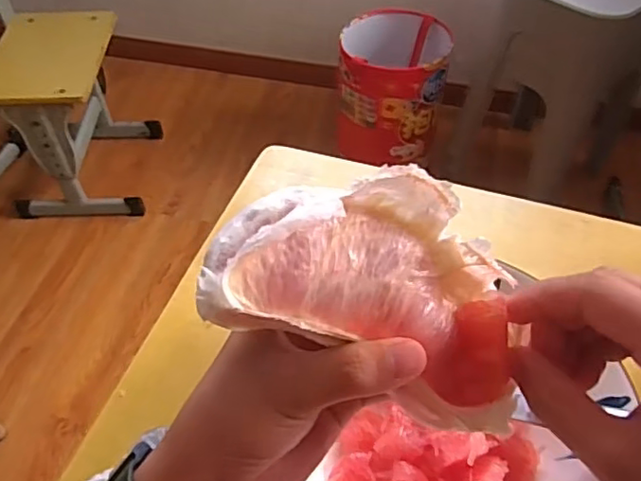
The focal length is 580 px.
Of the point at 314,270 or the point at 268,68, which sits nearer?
the point at 314,270

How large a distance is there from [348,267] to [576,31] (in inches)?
42.99

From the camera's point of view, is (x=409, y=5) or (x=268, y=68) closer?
(x=409, y=5)

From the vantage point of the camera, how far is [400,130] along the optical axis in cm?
137.3

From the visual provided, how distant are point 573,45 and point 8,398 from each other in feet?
4.335

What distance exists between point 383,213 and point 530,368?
8.0 cm

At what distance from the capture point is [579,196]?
60.20 inches

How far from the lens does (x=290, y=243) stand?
0.197 meters

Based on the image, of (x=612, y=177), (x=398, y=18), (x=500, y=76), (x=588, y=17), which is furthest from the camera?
(x=612, y=177)

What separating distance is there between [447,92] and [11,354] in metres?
1.160

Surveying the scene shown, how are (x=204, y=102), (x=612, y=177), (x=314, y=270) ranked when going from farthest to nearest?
(x=204, y=102), (x=612, y=177), (x=314, y=270)

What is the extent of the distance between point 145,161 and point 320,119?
1.691ft

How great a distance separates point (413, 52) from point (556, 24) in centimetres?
38.4

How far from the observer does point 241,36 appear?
1724mm

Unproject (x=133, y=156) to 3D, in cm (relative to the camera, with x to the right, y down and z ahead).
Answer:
(-52.4, -23.6, 165.6)

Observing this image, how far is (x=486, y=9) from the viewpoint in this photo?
1.458 meters

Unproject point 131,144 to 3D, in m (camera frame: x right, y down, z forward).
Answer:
(-0.528, -0.268, 1.644)

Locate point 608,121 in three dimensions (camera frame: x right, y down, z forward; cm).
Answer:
(72.3, -29.8, 144.4)

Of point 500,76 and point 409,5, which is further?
point 409,5

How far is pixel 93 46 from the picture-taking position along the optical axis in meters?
1.302

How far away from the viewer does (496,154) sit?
152.8 cm

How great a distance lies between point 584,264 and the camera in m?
0.456

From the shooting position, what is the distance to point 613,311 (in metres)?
0.183
